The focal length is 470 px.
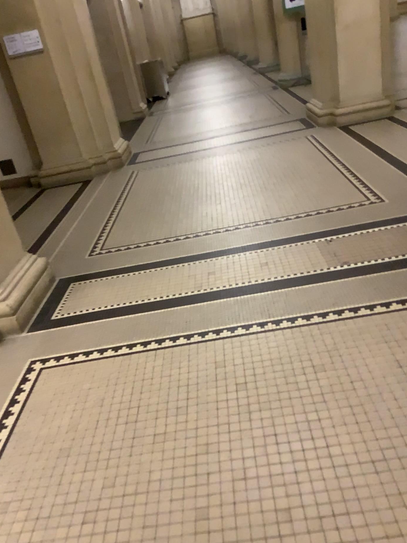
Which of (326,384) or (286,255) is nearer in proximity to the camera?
(326,384)

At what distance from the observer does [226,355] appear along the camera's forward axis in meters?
2.27

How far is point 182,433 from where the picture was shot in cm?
187

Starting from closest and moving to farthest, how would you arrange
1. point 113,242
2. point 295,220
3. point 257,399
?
point 257,399, point 295,220, point 113,242

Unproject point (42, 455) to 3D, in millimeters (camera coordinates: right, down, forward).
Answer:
(-654, 748, 1907)

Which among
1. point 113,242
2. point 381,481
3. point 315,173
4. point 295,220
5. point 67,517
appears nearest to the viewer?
point 381,481

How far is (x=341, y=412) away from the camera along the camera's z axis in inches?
71.0

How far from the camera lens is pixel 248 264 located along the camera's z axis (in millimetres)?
3105

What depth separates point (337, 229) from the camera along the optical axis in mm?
3311

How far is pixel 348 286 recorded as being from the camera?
8.52 feet

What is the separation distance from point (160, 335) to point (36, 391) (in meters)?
0.68

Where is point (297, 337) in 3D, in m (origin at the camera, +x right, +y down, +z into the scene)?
(0.46, 0.33, 2.29)

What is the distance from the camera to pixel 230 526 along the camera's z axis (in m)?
1.49

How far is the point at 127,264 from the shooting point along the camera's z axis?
3.46 meters

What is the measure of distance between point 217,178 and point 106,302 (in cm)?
243

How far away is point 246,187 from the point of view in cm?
454

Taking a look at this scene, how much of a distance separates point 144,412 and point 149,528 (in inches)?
21.4

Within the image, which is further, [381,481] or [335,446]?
[335,446]

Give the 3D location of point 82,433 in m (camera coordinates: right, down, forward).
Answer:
(-0.51, 0.68, 1.98)

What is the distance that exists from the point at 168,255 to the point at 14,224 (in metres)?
1.89

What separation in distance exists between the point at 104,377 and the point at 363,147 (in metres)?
3.91

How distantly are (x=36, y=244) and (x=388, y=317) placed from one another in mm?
3215

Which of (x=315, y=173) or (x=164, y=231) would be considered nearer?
(x=164, y=231)
